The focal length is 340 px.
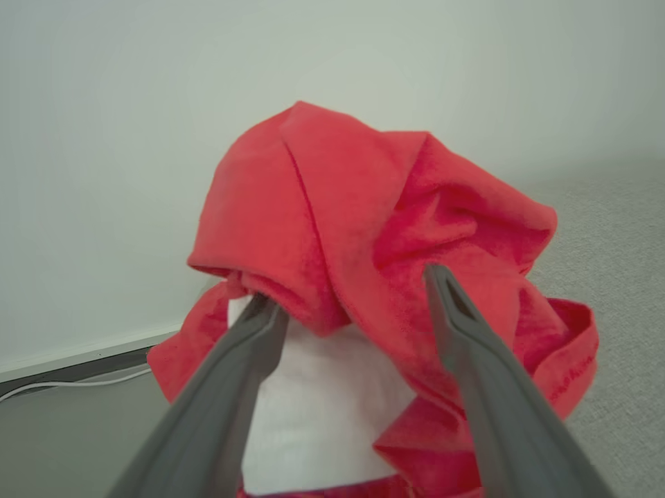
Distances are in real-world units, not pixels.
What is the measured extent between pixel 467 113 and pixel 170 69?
0.344 meters

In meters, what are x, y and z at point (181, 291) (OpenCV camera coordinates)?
(-0.231, 0.065, 0.536)

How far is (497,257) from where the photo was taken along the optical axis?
142 mm

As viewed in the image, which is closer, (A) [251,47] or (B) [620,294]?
(B) [620,294]

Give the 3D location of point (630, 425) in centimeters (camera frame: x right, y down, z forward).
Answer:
(15.4, 9.2, 16.6)

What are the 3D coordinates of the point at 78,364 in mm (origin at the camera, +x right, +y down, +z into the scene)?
(-355, 162, 485)

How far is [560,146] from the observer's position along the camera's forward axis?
47.5cm

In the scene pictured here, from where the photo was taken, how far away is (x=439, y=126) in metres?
0.436

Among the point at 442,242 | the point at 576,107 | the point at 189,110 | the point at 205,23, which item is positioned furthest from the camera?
the point at 576,107

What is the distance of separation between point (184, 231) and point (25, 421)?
1.018ft

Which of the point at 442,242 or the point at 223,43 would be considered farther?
the point at 223,43

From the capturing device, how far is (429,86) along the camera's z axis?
40.2cm

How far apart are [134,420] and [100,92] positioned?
381 mm

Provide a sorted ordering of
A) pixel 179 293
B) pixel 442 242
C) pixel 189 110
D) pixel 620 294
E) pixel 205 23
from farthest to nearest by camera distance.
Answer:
1. pixel 179 293
2. pixel 189 110
3. pixel 205 23
4. pixel 620 294
5. pixel 442 242

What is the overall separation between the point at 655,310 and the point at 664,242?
91 millimetres

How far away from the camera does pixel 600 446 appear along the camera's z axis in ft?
0.526

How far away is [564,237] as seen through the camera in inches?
10.88

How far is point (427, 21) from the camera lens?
13.89 inches

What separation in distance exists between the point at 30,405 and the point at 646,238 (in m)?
0.713

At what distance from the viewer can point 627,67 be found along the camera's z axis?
0.414 metres

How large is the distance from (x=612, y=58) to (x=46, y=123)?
65.4 centimetres

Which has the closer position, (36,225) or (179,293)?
(36,225)

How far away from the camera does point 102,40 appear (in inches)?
12.13
